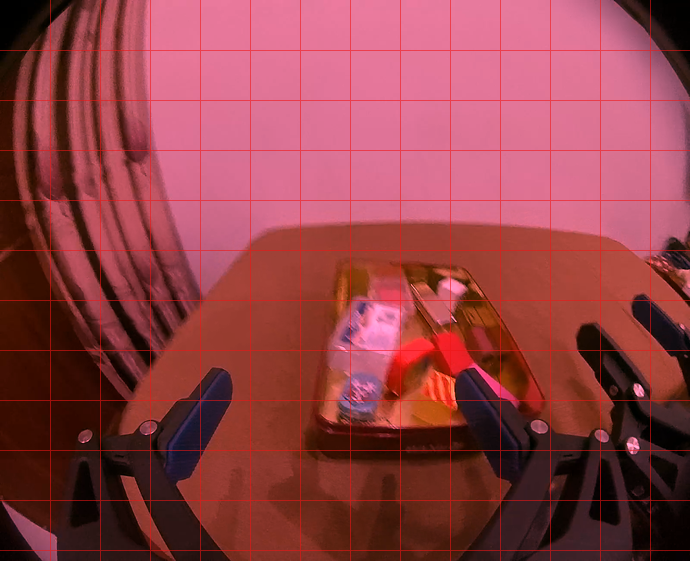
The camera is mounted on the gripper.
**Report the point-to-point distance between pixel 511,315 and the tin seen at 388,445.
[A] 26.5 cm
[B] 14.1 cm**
A

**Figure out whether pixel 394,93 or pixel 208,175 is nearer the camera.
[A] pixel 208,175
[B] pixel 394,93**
B

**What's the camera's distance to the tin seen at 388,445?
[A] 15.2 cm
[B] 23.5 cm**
A

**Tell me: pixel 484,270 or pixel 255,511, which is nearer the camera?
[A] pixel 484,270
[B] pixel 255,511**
B

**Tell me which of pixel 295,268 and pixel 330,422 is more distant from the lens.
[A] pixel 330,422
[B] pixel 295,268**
B

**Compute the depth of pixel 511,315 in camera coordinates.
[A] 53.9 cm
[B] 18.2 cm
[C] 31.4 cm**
C

